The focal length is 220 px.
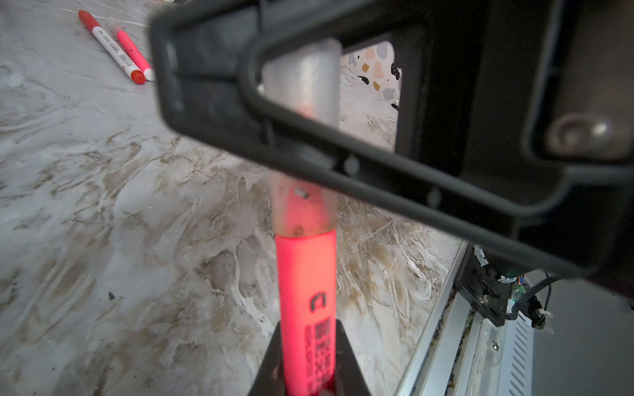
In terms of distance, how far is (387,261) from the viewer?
0.285m

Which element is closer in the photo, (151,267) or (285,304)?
(285,304)

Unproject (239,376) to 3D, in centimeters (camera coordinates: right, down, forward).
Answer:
(-5.5, 11.8, 16.7)

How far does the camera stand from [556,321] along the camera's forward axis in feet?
1.122

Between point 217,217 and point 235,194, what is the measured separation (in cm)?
3.5

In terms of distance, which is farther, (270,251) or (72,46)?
(72,46)

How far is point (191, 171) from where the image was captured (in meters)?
0.252

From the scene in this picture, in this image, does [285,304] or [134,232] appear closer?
[285,304]

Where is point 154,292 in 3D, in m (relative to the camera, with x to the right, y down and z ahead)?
(-0.126, 0.062, 0.177)

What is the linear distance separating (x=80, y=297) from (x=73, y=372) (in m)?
0.045

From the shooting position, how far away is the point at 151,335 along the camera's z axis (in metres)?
0.162

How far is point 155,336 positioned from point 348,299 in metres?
0.168

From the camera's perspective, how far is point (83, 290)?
0.530ft

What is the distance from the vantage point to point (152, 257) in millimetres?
190

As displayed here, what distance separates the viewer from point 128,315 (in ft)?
0.535

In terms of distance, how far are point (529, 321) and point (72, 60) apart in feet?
2.279

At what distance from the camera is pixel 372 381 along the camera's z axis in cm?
20.0
